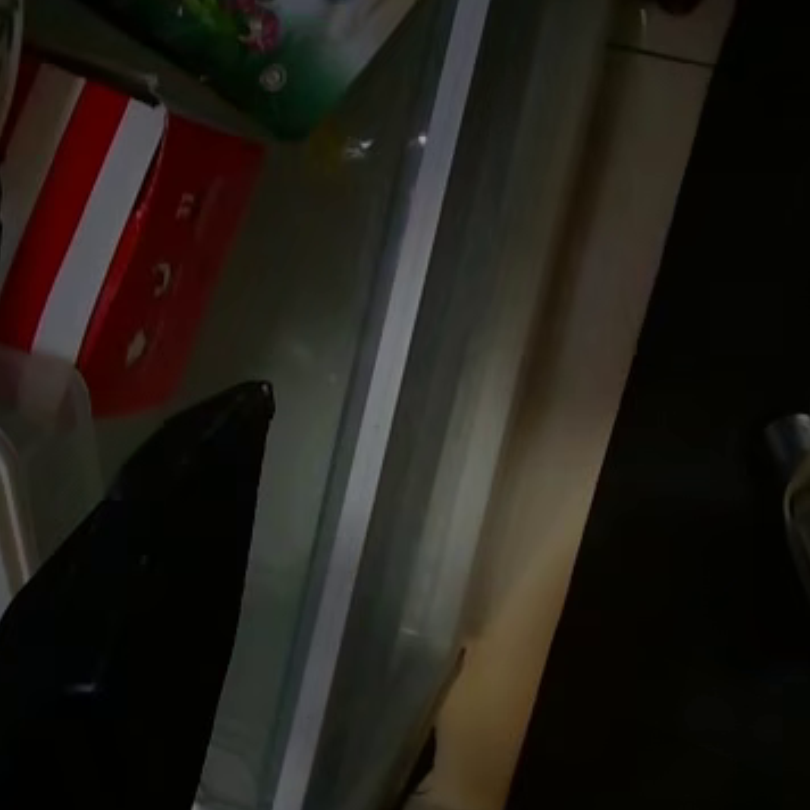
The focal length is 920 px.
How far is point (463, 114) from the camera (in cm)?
32.0
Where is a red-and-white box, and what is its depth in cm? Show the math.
Location: (85, 251)
Endpoints: (2, 342), (121, 86)
Span in the image = sqrt((121 - 2)^2 + (342 - 86)^2) = 282 px
Actual span: about 8.4 cm
Depth = focal length * actual span / span in the image = 920 * 8.4 / 282 = 27.4 cm
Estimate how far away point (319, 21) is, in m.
0.30
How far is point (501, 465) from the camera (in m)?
0.55
